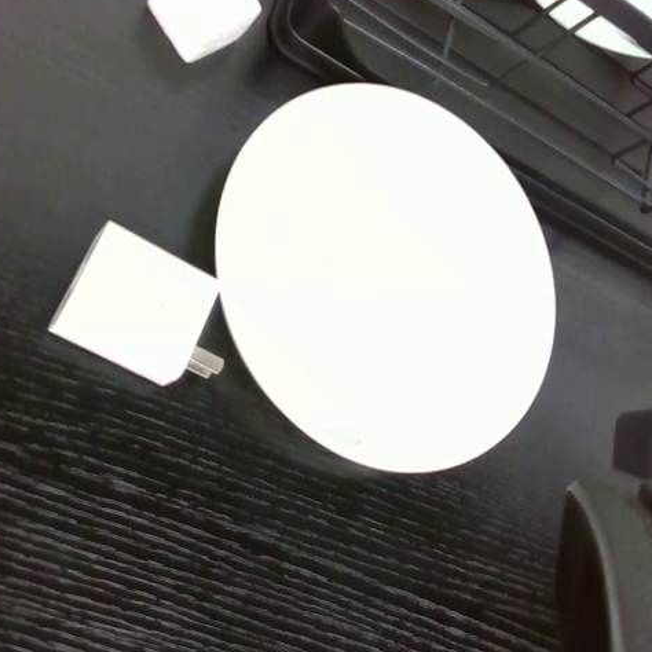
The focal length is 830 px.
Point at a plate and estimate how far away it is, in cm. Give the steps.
Pixel: (387, 274)
Opposite edges: (385, 85), (385, 469)
Apparent size = 469 - 85 = 384 px
Real size ≈ 19.2 cm
Depth = focal length * real size / apparent size = 830 * 19.2 / 384 = 41.5 cm
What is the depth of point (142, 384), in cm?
35.7
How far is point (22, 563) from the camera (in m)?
0.320
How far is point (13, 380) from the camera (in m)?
0.334
